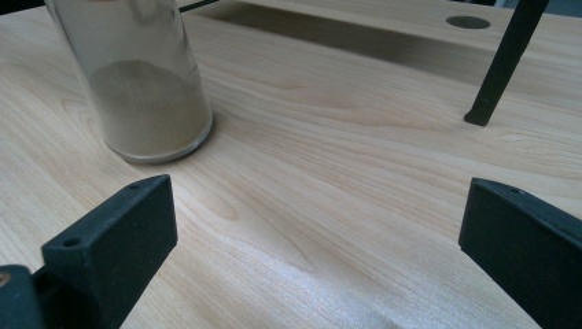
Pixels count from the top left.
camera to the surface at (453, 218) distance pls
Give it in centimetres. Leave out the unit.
15.1
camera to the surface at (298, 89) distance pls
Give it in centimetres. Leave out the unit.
24.9
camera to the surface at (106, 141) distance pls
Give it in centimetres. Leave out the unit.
18.9
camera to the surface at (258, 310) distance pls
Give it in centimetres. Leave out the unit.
12.1
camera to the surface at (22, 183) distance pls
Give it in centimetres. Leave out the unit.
17.9
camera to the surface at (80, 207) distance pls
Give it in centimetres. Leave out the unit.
16.4
